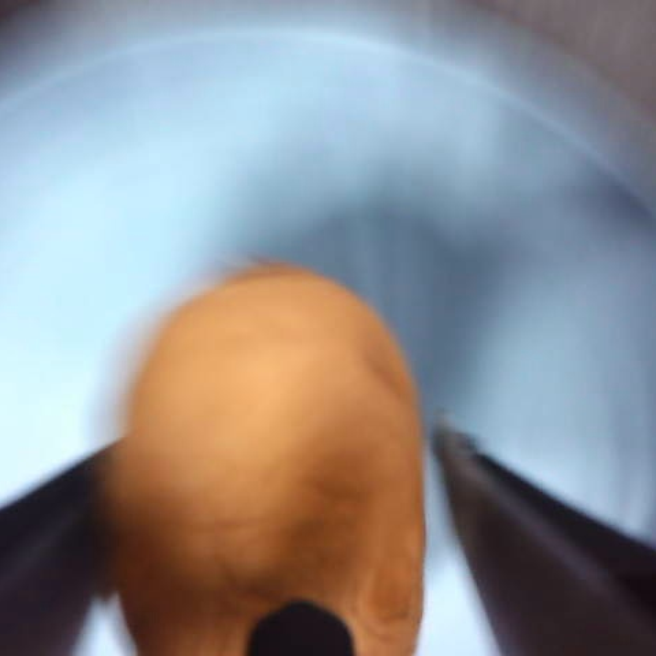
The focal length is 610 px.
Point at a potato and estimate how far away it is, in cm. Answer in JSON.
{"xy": [267, 383], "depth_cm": 9.4}
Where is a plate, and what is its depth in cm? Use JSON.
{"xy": [7, 205], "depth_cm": 12.8}
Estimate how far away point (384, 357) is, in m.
0.105
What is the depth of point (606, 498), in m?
0.133
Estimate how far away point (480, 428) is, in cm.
13.6
